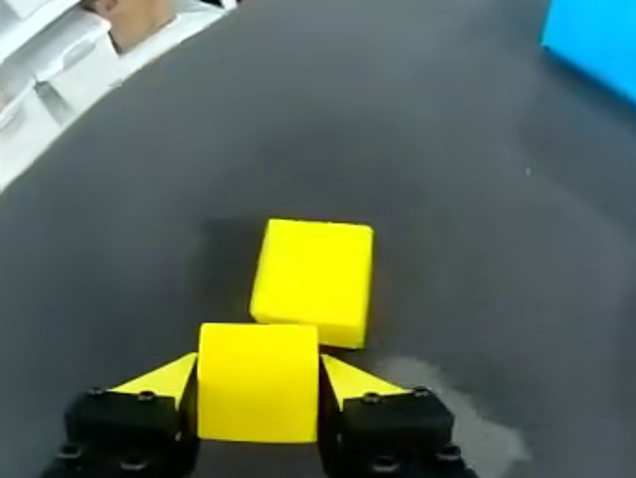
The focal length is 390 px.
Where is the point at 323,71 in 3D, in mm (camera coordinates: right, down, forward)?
(5, -87, 189)

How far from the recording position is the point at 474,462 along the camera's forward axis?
103mm

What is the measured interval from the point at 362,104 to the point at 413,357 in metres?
0.115

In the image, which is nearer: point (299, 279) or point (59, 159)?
point (299, 279)

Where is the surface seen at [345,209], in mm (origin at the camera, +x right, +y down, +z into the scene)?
(11, -11, 151)

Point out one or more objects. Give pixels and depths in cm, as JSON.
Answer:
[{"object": "yellow cube", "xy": [259, 381], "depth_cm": 9.1}]

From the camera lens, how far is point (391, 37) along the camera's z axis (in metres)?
0.198

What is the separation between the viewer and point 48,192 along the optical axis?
0.176 m

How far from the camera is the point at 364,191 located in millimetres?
153

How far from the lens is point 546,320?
0.396 feet

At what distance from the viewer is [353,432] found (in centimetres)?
7.6

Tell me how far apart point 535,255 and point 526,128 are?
0.065 metres

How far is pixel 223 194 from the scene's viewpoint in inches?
6.33

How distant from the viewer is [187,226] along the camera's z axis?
0.156 meters

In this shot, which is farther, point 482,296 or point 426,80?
point 426,80

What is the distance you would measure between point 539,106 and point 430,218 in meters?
0.091

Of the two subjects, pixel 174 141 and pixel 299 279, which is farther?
pixel 174 141
